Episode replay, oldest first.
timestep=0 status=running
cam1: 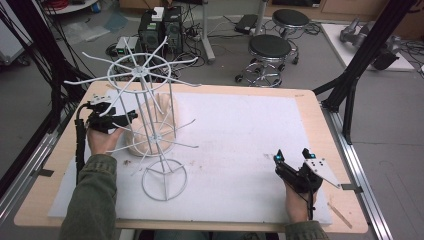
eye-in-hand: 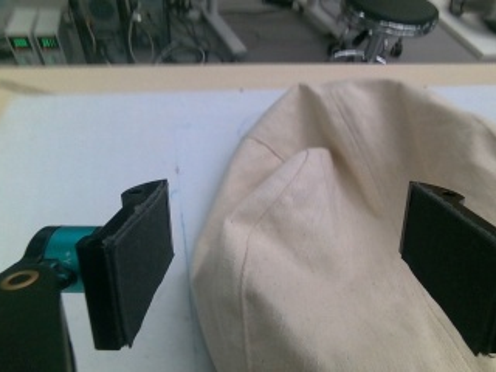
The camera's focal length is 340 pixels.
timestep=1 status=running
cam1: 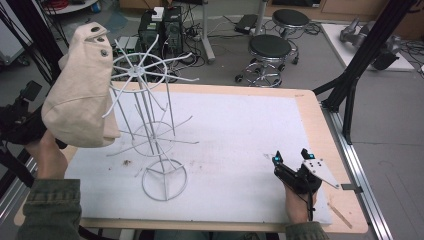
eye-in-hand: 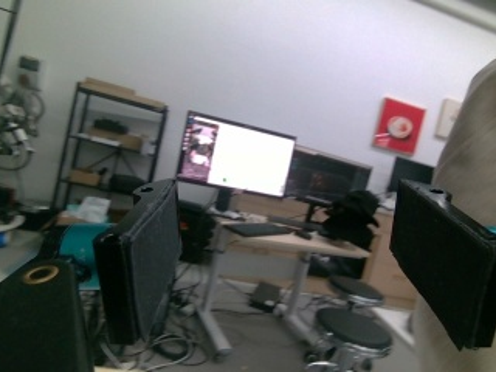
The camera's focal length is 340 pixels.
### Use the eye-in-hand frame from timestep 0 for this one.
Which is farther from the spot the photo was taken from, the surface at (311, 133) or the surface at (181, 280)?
The surface at (311, 133).

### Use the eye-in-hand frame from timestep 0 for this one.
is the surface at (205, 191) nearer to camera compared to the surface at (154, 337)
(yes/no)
No.

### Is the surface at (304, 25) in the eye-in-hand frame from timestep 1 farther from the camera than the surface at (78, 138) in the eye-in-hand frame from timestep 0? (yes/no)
Yes.

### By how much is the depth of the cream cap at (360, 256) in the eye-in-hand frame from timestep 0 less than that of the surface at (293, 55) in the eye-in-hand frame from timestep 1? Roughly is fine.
3047 mm.

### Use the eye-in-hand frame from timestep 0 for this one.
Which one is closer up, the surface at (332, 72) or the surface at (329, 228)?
The surface at (329, 228).

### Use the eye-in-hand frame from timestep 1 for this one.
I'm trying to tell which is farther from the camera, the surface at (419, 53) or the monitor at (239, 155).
The surface at (419, 53).

